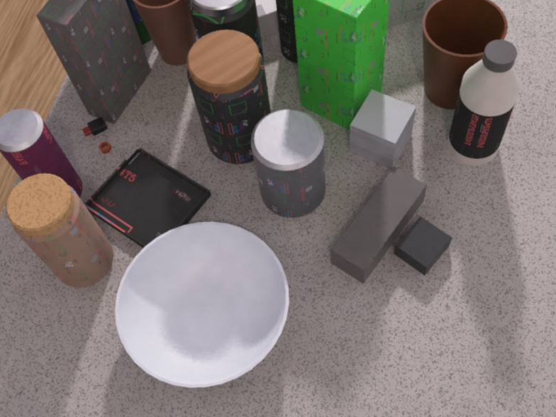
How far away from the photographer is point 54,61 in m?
2.137

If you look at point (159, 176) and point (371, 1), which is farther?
point (159, 176)

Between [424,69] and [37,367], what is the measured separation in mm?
536

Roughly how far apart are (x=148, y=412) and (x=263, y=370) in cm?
12.1

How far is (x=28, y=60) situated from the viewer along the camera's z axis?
7.043 feet

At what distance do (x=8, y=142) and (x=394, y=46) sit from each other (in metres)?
0.478

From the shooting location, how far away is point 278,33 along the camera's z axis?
0.914 meters

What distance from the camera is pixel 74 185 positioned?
794 mm

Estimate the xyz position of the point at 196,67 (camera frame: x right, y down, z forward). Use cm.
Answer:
(-8.2, -14.2, 70.7)

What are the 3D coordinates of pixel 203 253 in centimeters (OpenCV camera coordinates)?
(-8.0, 4.8, 75.4)

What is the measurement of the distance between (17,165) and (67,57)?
0.445ft

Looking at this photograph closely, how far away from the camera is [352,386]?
692mm

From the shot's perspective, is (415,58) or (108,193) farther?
(415,58)

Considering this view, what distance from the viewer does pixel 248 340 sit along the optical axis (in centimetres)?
71.4

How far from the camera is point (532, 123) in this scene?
0.819m

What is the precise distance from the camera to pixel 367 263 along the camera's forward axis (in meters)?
0.713

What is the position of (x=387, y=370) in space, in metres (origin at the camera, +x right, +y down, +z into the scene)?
(0.109, 0.161, 0.697)

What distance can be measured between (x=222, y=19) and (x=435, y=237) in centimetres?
33.0

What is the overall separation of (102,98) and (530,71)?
51.4 centimetres

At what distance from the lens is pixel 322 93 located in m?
0.806

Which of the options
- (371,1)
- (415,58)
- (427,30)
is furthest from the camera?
(415,58)

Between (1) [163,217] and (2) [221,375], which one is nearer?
(2) [221,375]

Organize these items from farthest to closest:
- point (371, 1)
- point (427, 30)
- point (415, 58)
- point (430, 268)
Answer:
point (415, 58) → point (427, 30) → point (430, 268) → point (371, 1)
